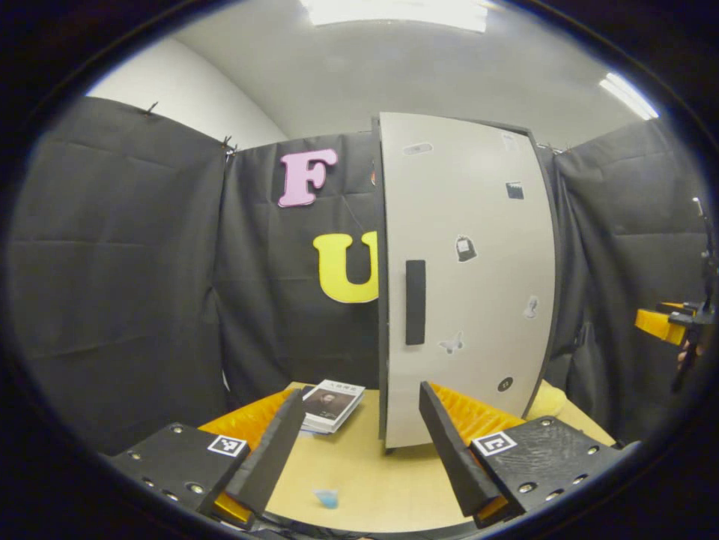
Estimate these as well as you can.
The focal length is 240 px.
the depth at the spot at pixel 410,375?

Around 17.0 inches.

Judging from the image, how far is the spot at pixel 360,113 from the black handle located at 414,302?

Around 114.0 inches.

Between the spot at pixel 371,332 and the spot at pixel 522,293, what's closest to the camera?

The spot at pixel 522,293.

nearer the camera? the spot at pixel 547,264 or the spot at pixel 225,387

The spot at pixel 547,264.

Check whether the distance from the camera to the black handle located at 414,302 is below 8 inches. Return a boolean.

False

the depth at the spot at pixel 439,99?

Around 74.9 inches.

